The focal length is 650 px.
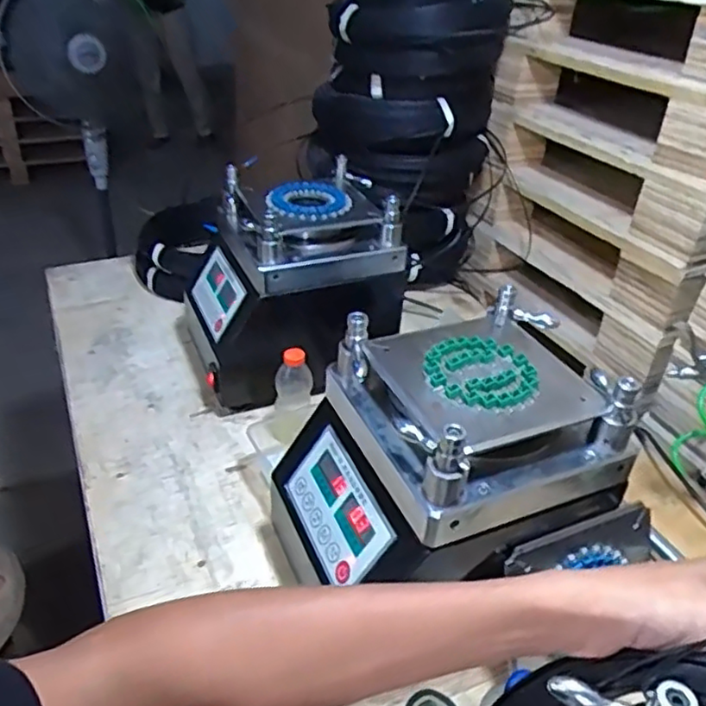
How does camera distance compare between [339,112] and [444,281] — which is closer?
[339,112]

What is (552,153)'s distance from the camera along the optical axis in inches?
51.50

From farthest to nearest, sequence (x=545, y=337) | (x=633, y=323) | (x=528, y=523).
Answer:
(x=545, y=337) → (x=633, y=323) → (x=528, y=523)

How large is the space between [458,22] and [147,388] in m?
0.767

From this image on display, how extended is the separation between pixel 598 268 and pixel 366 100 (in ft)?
1.686

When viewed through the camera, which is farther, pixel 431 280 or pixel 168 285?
pixel 431 280

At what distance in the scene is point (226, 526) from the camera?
78.0 cm

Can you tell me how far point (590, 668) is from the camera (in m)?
0.361

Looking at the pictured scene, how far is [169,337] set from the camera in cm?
108.1

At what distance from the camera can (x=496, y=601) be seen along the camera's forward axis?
0.349 m

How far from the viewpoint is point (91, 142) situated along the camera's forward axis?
6.840 feet

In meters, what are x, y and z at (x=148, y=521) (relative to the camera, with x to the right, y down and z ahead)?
(-0.248, 0.204, 0.785)

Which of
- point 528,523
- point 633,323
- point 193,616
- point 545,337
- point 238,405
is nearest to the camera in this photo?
point 193,616

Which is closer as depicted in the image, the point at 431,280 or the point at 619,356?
the point at 619,356

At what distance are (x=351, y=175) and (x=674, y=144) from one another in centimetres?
48.1

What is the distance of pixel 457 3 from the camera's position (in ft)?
3.470

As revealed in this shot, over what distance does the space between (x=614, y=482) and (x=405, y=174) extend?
735 mm

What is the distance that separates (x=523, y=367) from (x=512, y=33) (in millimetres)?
801

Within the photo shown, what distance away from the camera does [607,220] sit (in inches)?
43.69

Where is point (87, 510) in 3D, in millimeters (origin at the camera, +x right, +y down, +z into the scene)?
(-321, 190, 784)

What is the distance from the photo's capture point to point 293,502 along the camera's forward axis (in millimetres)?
669

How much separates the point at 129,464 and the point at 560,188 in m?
0.883

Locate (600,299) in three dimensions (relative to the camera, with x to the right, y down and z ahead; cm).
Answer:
(44.3, -9.5, 116.2)
